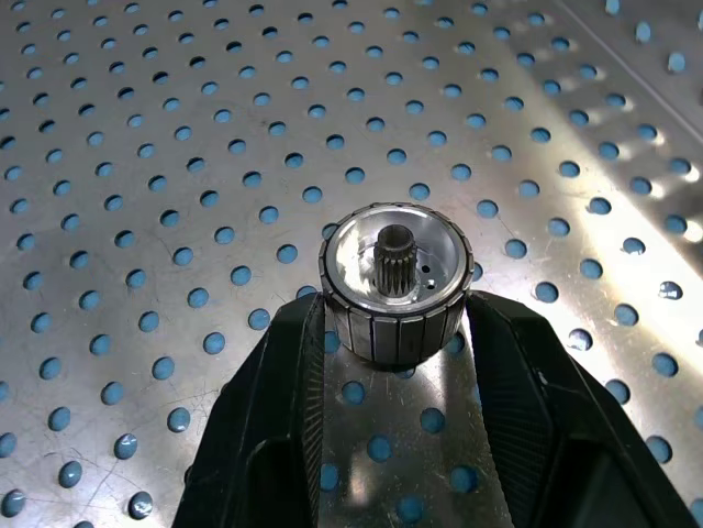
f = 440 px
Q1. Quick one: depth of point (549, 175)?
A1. around 5.4 inches

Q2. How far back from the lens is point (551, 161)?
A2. around 5.5 inches

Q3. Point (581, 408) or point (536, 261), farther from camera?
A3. point (536, 261)

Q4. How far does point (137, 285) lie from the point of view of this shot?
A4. around 5.3 inches

